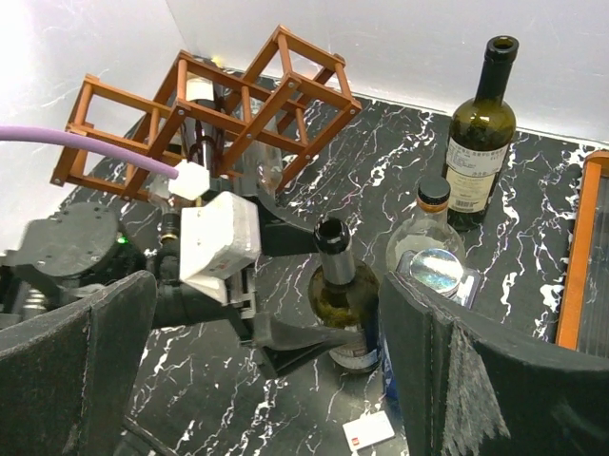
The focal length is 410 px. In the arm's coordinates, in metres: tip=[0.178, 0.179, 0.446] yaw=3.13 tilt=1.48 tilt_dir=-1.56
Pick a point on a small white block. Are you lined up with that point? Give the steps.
Small white block: at (189, 185)
Going straight down, the gripper lands at: (360, 444)
Offset right in the image: about -0.065 m
Offset up in the image: about 0.101 m
Image right, in the arm's axes = (cos(yaw), sin(yaw)) = (cos(3.13), sin(3.13)) = (-1.000, 0.012)
Image up, in the arm's axes = (-sin(yaw), cos(yaw)) = (-0.012, -1.000)
Move = offset right * image right + offset up * image up = -0.065 * (-1.000, 0.012) + 0.101 * (-0.012, -1.000) = (0.064, -0.102) m
Goal = tip + move = (0.178, 0.179) + (0.064, -0.102) = (0.242, 0.077) m
Distance to move = sqrt(0.064^2 + (-0.102)^2) = 0.120 m
Lined up (within 0.02 m)? 0.120 >= 0.02, so no
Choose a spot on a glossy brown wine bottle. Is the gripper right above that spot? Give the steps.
Glossy brown wine bottle: at (483, 119)
Going straight down, the gripper lands at: (360, 444)
Offset right in the image: about 0.192 m
Offset up in the image: about 0.300 m
Image right, in the arm's axes = (cos(yaw), sin(yaw)) = (cos(3.13), sin(3.13)) = (-1.000, 0.012)
Image up, in the arm's axes = (-sin(yaw), cos(yaw)) = (-0.012, -1.000)
Move = offset right * image right + offset up * image up = 0.192 * (-1.000, 0.012) + 0.300 * (-0.012, -1.000) = (-0.196, -0.298) m
Goal = tip + move = (0.178, 0.179) + (-0.196, -0.298) = (-0.018, -0.119) m
Distance to move = sqrt((-0.196)^2 + (-0.298)^2) = 0.357 m
Lined up (within 0.02 m)? 0.357 >= 0.02, so no
